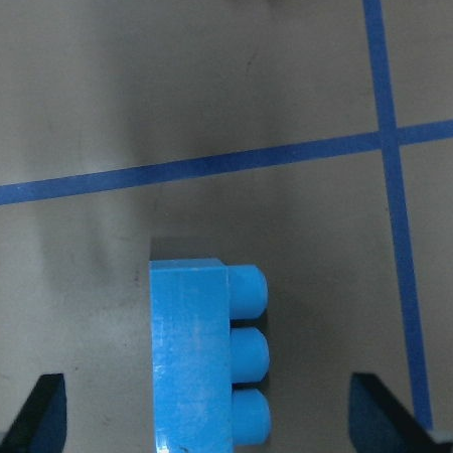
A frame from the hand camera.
### State the distance between the gripper fingertips and the brick at pixel (202, 356).
About 5.8cm.

